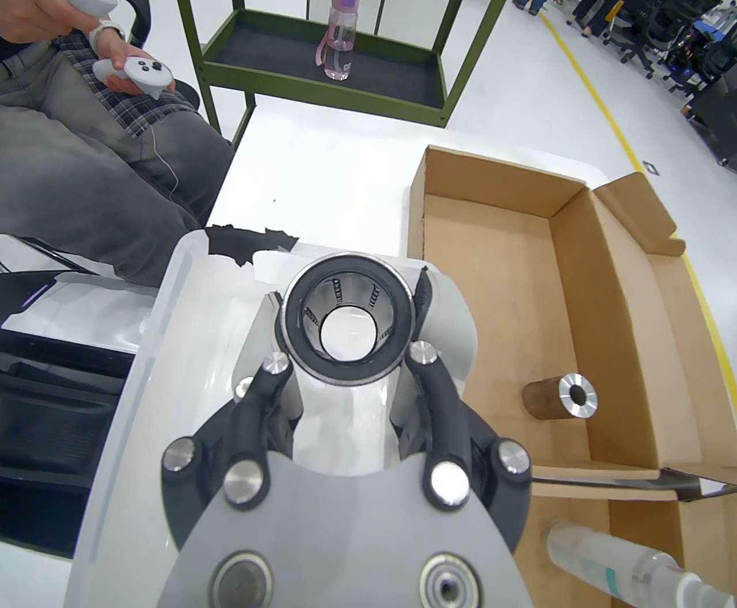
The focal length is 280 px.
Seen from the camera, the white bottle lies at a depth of 16.2 centimeters.
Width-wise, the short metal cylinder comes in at 3.9 centimeters.
